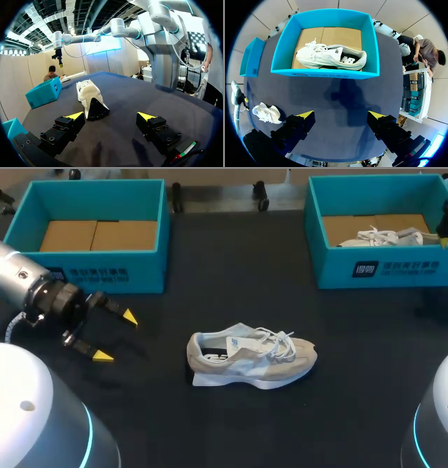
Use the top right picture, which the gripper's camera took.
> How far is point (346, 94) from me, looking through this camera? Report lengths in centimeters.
33.2cm
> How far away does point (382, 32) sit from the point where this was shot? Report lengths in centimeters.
116.9cm
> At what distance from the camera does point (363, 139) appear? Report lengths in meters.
0.343m
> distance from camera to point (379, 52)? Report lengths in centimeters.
34.6cm
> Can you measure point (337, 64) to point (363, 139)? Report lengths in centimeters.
43.8cm
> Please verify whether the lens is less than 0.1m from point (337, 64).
no
